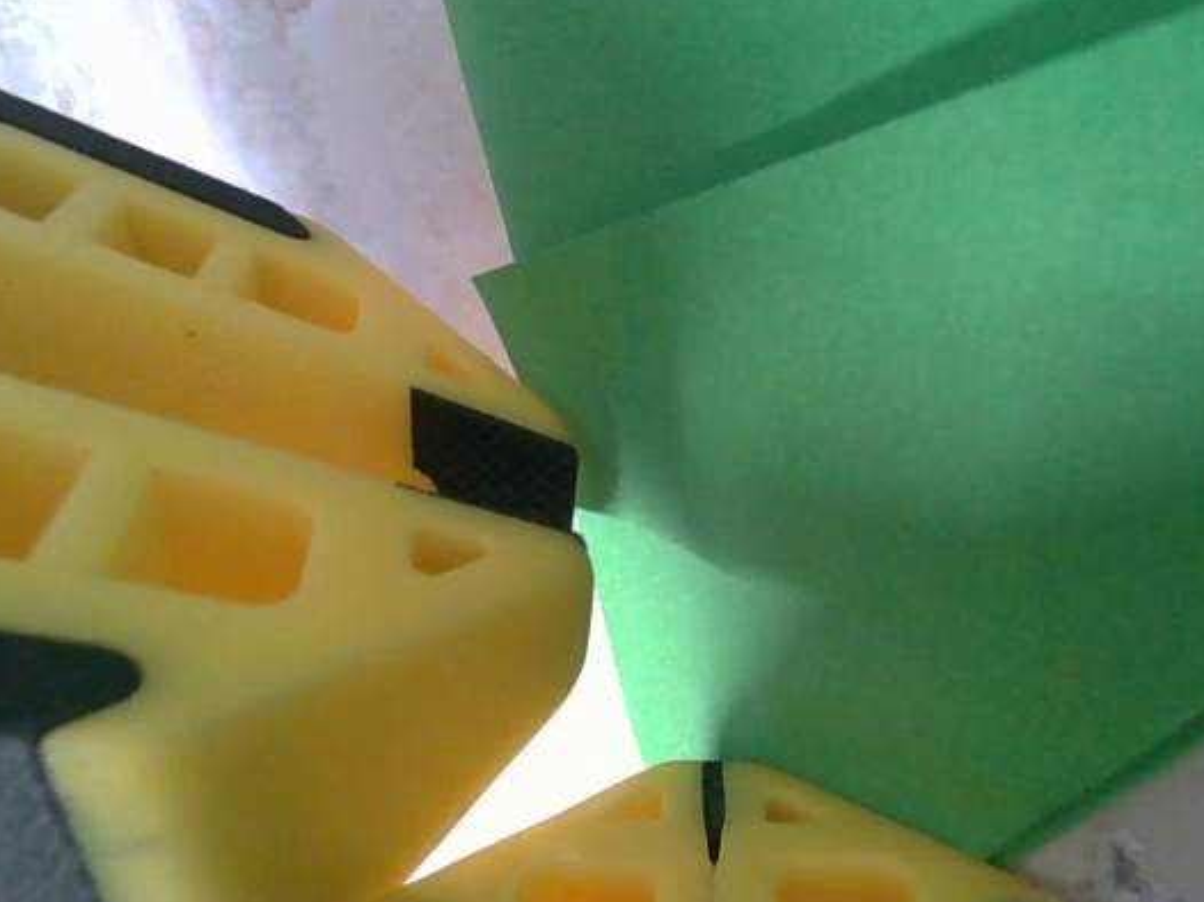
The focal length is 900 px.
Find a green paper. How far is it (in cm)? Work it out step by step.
Position in the image: (1012, 422)
Edge pixels: (955, 101), (1194, 737)
Size in the image = sqrt((1194 - 955)^2 + (737 - 101)^2) = 679 px
Real size: about 4.2 cm
Depth = focal length * real size / size in the image = 900 * 4.2 / 679 = 5.6 cm
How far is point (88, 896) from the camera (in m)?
0.04
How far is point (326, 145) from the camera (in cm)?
11.6
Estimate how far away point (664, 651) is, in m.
0.09
